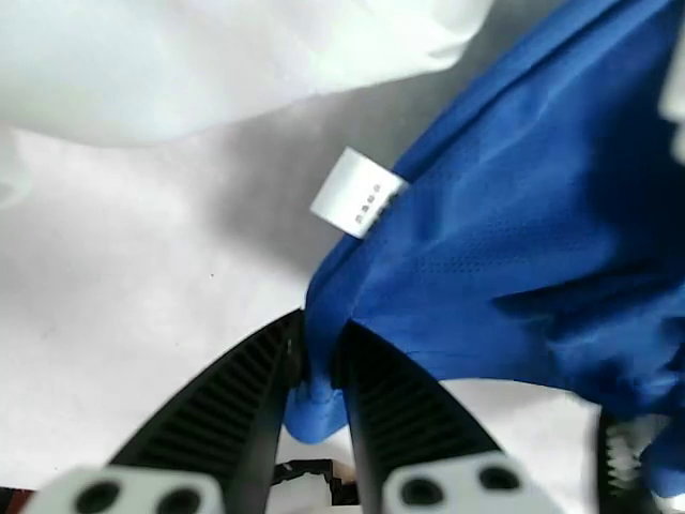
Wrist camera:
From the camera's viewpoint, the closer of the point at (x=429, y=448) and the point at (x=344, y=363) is the point at (x=429, y=448).
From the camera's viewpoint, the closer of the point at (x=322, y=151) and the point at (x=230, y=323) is the point at (x=322, y=151).
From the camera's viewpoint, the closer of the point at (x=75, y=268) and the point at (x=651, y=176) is the point at (x=651, y=176).
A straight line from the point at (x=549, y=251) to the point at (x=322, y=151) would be 0.07m long.
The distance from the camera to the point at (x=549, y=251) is 0.14m.
